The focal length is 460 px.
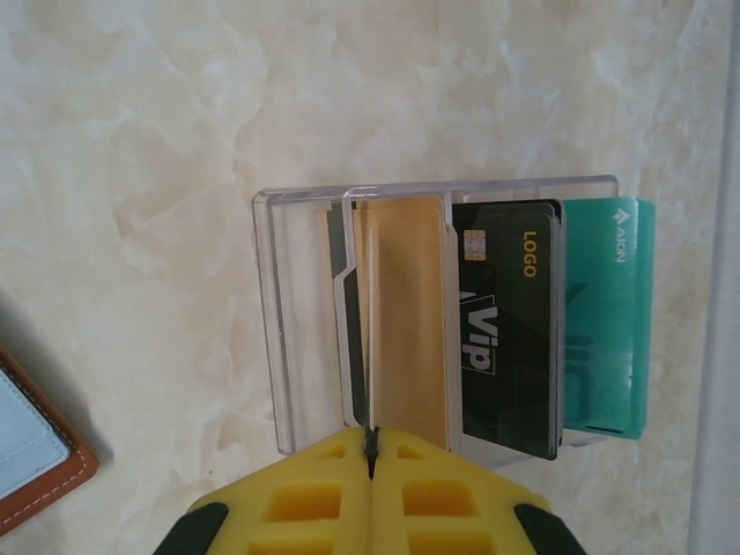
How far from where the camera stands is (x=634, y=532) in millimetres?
309

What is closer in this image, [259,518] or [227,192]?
[259,518]

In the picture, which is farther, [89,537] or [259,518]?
[89,537]

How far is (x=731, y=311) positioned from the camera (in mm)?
327

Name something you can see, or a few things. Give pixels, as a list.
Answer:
- clear rack (300, 324)
- clear card stand (268, 324)

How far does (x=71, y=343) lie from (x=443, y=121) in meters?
0.167

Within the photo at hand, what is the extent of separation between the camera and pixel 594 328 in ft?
0.542

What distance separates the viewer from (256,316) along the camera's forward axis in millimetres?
174

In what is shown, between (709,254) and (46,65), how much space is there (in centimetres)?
37.5

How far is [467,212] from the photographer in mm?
162

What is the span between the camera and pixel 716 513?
351 mm

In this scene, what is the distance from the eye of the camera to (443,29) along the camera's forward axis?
0.195m

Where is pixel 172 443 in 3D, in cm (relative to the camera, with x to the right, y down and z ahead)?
(-7.2, 5.9, 16.6)

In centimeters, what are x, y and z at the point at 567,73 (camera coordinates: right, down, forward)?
(10.0, -10.6, 23.0)

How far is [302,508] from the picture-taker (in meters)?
0.072

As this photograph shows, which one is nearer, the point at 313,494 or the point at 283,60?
the point at 313,494

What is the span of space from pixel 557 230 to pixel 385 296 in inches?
2.33

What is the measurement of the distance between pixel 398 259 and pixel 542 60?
14.7cm
